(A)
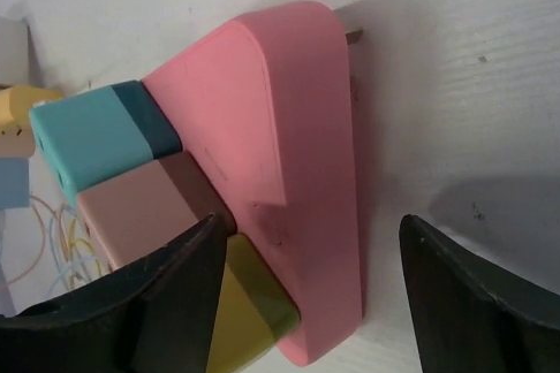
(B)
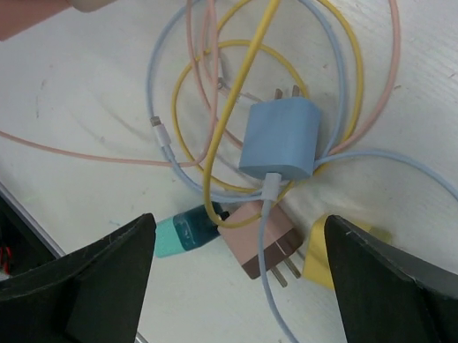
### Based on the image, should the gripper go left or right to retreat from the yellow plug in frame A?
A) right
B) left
A

